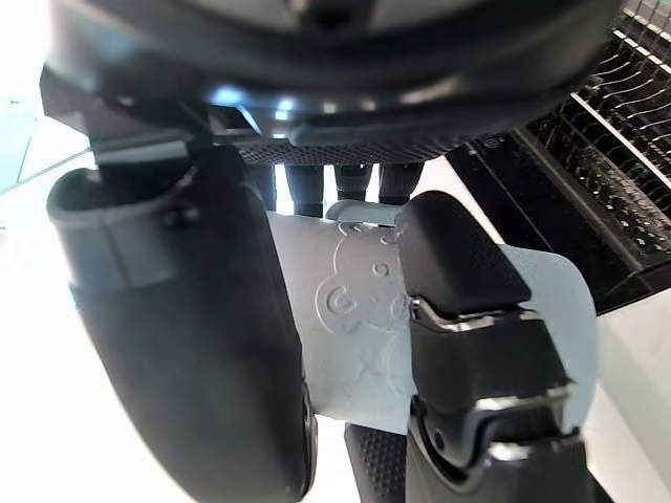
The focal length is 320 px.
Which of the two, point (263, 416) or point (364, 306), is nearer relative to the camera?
point (263, 416)

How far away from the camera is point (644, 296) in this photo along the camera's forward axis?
0.955ft

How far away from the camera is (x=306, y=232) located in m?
0.102

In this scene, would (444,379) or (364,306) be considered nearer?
(444,379)

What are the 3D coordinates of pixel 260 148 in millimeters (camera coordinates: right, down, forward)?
(-19, -26, 77)

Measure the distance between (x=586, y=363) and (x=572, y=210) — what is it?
1.080ft

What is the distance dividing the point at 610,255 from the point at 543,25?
368mm

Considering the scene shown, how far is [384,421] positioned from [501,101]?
0.263 feet

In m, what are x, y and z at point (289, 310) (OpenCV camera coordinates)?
(-0.010, 0.011, 0.065)

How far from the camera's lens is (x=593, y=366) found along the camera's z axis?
0.089m

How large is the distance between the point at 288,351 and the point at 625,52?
24.51 inches

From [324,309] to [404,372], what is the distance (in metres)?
0.027

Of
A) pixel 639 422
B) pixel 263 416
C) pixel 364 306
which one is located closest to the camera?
pixel 263 416

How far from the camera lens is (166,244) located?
0.048 meters

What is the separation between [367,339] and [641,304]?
1.109ft

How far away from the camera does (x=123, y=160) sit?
1.86 inches

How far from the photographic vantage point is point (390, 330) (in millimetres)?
86

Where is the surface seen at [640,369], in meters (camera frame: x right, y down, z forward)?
(0.248, 0.093, 0.257)

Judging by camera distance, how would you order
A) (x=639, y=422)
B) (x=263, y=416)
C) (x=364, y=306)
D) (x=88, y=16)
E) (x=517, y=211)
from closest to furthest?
(x=88, y=16)
(x=263, y=416)
(x=364, y=306)
(x=639, y=422)
(x=517, y=211)

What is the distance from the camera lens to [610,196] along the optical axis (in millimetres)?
352

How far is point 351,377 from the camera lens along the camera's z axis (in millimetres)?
85

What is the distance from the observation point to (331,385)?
86mm

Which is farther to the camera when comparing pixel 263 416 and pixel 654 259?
pixel 654 259
